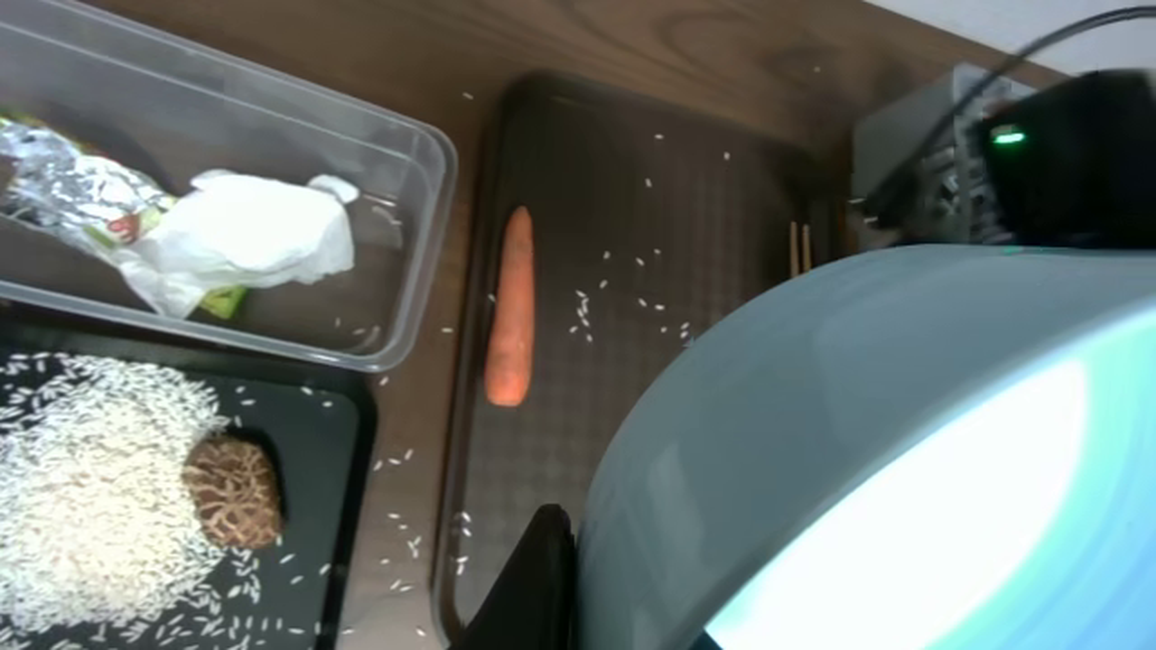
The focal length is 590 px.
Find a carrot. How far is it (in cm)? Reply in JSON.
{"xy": [510, 307], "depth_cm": 37.9}
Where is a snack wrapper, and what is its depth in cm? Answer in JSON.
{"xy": [73, 181], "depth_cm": 30.9}
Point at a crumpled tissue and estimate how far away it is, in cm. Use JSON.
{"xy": [244, 237], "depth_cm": 32.6}
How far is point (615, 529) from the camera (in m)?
0.072
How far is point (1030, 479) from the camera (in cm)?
11.1
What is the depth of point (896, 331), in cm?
6.3
